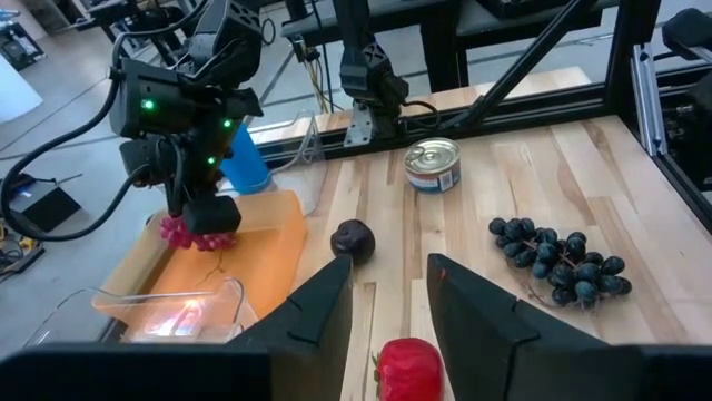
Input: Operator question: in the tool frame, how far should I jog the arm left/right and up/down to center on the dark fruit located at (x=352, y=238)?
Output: Left 2.0 centimeters and down 14.1 centimeters
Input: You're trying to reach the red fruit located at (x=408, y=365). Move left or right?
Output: Right
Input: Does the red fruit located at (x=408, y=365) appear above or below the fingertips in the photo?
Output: Below
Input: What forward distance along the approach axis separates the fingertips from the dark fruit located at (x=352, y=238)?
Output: 31.5 centimeters
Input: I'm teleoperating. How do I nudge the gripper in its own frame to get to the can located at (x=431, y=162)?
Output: Right 9.4 centimeters, down 6.8 centimeters and forward 42.3 centimeters
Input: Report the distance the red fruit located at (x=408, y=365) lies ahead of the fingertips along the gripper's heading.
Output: 14.5 centimeters
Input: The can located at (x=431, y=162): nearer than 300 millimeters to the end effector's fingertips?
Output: No
